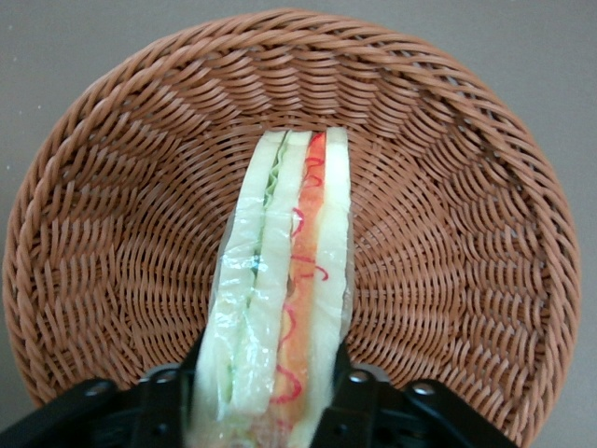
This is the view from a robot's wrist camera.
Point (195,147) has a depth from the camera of 8.4 inches.
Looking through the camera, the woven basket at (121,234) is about 8.7 inches away.
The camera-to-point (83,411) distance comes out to 3.9 inches.
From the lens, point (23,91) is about 8.7 inches away.
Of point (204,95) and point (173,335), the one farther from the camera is point (173,335).
